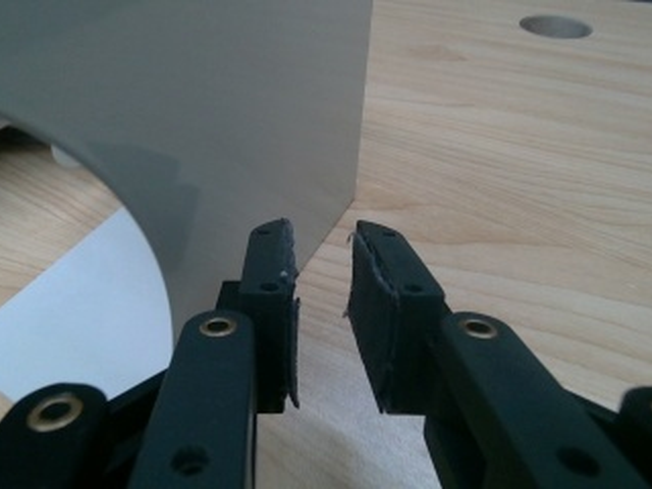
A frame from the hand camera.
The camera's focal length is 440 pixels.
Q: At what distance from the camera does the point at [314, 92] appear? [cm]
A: 12.7 cm
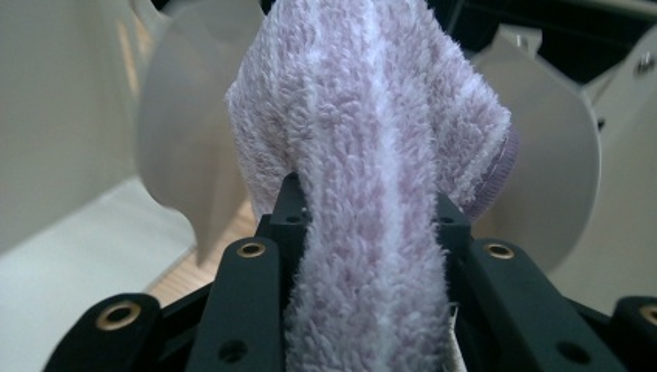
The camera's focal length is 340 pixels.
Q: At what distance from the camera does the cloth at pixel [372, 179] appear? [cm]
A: 7.5 cm
